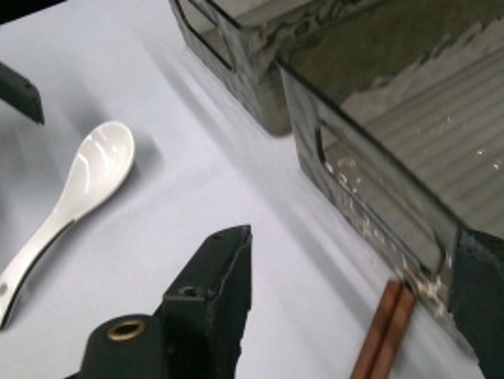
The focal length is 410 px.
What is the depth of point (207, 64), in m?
0.31
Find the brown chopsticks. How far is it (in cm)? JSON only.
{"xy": [373, 366], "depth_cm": 17.4}
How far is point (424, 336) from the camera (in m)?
0.18
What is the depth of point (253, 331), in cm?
19.6
